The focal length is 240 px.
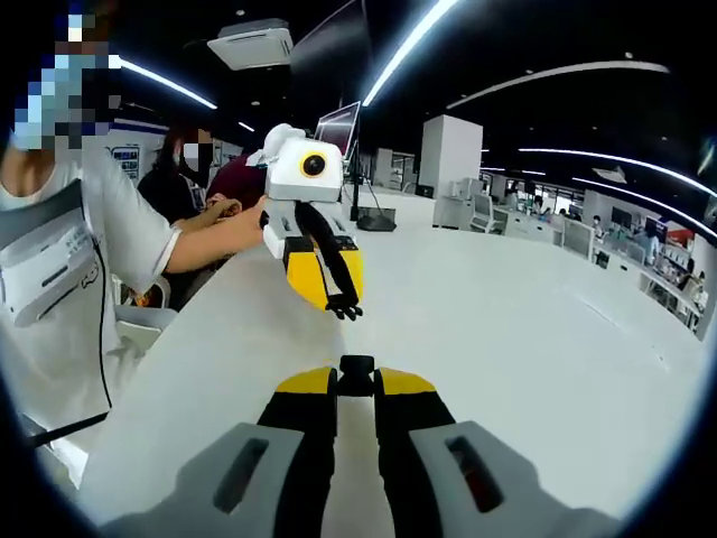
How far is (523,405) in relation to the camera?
0.401 feet

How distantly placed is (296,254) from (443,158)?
5027 millimetres

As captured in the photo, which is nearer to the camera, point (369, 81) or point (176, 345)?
point (176, 345)

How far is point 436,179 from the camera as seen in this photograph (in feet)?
14.741

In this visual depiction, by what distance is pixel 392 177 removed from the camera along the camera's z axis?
18.215ft

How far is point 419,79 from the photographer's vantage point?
2.906 meters

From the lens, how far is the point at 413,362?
171 millimetres

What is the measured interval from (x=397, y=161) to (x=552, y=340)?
19.583 feet

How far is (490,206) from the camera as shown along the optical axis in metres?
2.880

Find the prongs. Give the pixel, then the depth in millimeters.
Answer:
(348,313), 170 millimeters

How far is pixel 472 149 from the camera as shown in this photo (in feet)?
13.867

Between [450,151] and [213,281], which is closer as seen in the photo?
[213,281]

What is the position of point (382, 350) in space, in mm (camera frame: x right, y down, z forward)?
(21, 66, 184)

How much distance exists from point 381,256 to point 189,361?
0.335 meters

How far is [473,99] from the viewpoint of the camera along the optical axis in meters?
3.031

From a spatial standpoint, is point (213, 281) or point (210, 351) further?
point (213, 281)

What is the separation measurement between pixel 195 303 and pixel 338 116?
917mm

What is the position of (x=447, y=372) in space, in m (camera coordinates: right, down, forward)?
(0.070, 0.081, 0.161)
